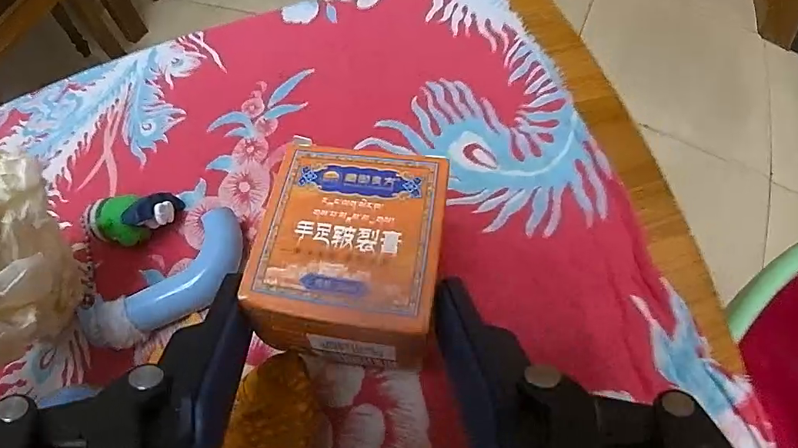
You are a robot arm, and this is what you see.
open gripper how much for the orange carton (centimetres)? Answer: approximately 4.4 centimeters
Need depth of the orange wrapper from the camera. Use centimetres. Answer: approximately 11.1 centimeters
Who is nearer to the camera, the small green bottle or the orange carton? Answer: the orange carton
